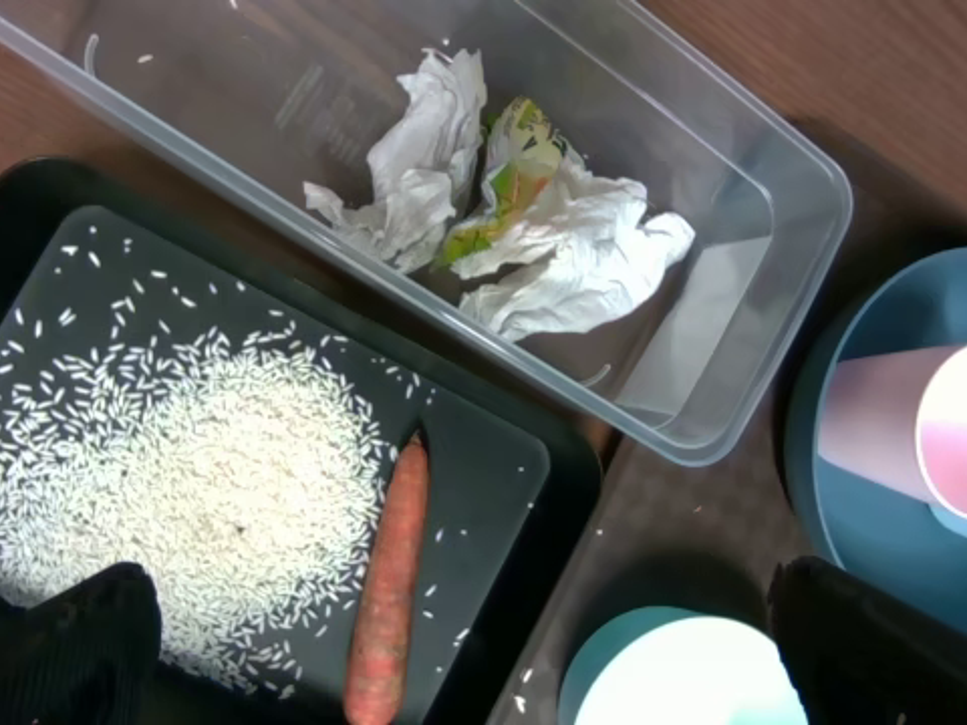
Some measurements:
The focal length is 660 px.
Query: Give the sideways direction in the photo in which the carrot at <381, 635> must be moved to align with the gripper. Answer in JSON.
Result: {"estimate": "right"}
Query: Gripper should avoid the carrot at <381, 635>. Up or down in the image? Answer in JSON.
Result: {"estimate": "up"}
